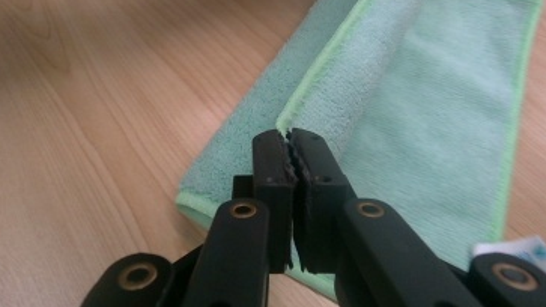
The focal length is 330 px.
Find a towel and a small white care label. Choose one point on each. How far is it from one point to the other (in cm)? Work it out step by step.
Towel: pixel (393, 75), depth ≈ 21.3 cm
Small white care label: pixel (528, 247), depth ≈ 15.8 cm
Difference across the image ≈ 10.3 cm
Depth difference = 21.3 - 15.8 = 5.5 cm
Distance = √(difference across the image² + depth difference²) = √(10.3² + 5.5²) = 11.7 cm
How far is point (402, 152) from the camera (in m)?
0.184
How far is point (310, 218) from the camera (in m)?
0.075
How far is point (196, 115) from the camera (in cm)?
19.6
